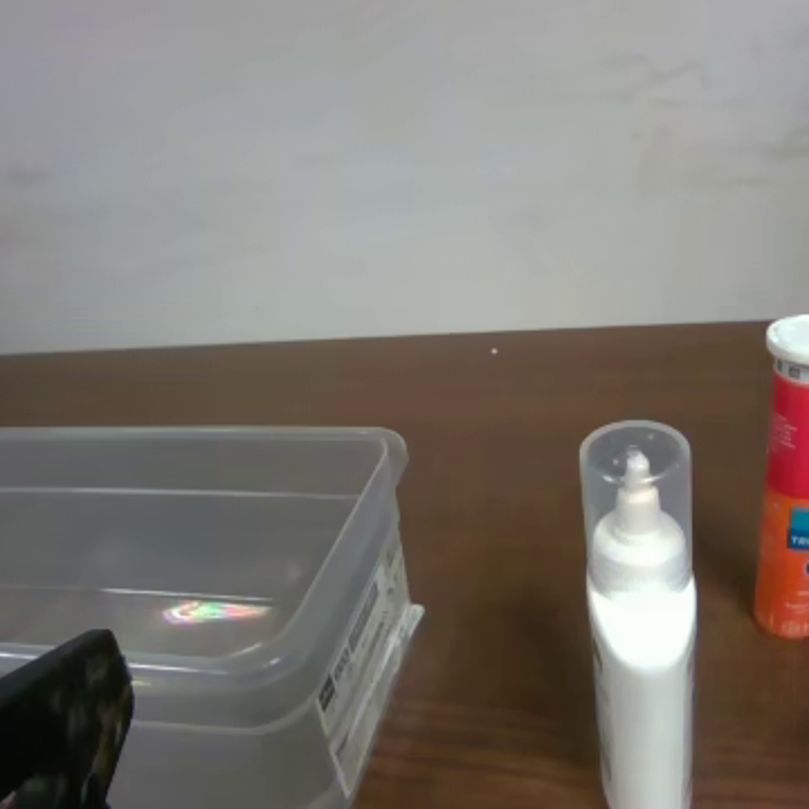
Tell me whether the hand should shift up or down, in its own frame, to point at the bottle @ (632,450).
Go down.

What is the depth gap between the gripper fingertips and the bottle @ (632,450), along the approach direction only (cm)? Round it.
Close to 11 centimeters.

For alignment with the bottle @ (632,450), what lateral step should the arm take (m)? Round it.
My estimate is 0.04 meters to the right.

